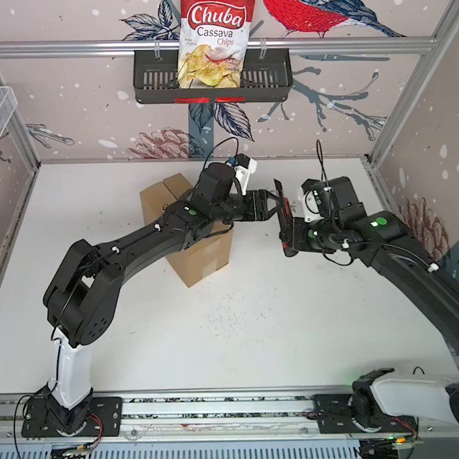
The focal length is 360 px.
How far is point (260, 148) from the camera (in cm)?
124.0
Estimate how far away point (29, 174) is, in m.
1.271
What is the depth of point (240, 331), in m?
0.865
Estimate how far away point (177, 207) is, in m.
0.683
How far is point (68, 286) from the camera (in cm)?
51.4
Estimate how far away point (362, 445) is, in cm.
71.6
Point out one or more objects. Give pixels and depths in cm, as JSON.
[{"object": "aluminium base rail", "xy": [224, 431], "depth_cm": 73.3}]
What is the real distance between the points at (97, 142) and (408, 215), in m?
1.029
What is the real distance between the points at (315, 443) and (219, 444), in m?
0.192
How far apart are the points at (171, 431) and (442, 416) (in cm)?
48.7
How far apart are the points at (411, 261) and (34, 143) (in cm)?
113.5
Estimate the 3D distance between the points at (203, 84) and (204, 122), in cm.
29.6
